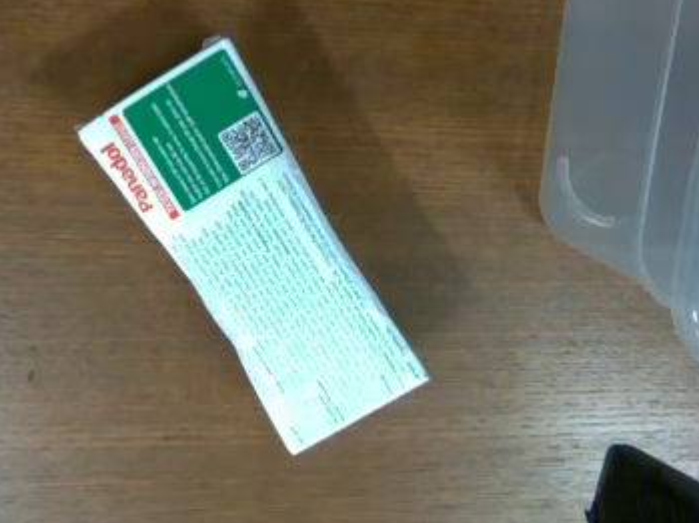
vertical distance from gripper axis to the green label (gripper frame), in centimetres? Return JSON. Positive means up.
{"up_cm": 2.3}
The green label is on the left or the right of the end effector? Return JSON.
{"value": "left"}
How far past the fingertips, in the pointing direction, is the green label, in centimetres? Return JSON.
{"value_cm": 11.1}
